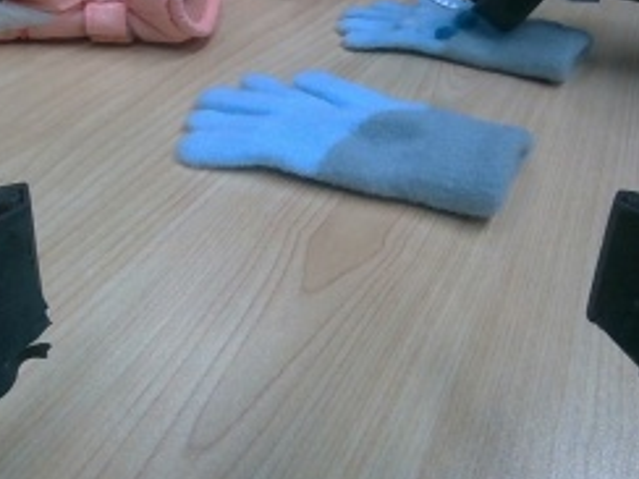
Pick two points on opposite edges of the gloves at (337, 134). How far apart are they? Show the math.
Physical span ≈ 13.8 cm
Edges: (194, 107), (518, 168)
Span in the image = √((518 - 194)² + (168 - 107)²) = 330 px
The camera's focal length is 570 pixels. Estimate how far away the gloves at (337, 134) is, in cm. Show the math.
Depth = focal length × physical span / span in the image = 570 × 13.8 / 330 = 23.8 cm
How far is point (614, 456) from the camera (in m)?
0.135
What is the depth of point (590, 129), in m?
0.259
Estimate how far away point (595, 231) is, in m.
0.201
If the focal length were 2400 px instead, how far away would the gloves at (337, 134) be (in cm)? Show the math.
Depth = focal length × physical span / span in the image = 2400 × 13.8 / 330 = 100.4 cm
